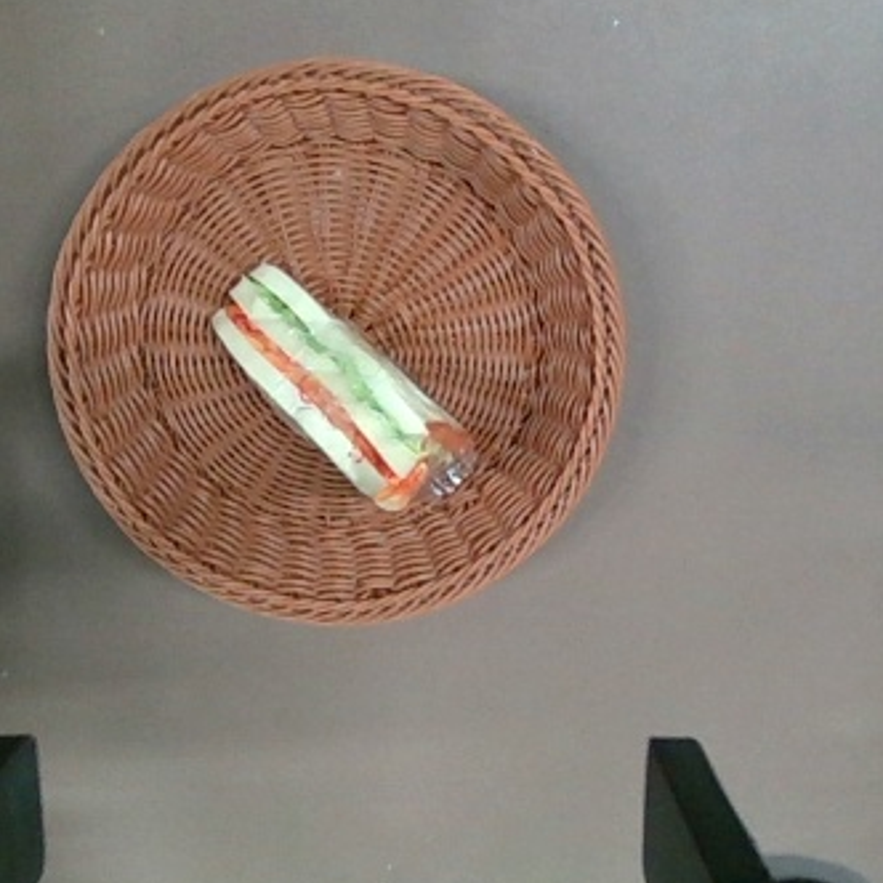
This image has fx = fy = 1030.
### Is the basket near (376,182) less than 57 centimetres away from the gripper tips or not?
Yes.

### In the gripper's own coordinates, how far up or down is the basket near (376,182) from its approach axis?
Up: 11.4 centimetres.

